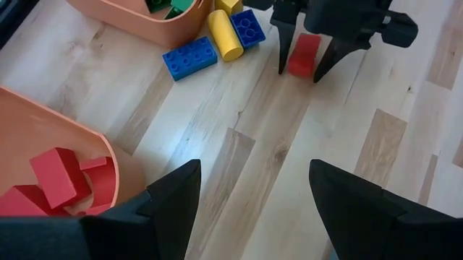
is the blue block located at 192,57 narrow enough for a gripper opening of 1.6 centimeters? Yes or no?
no
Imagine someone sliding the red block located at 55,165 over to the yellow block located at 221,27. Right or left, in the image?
right
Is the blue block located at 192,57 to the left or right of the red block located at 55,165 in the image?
right
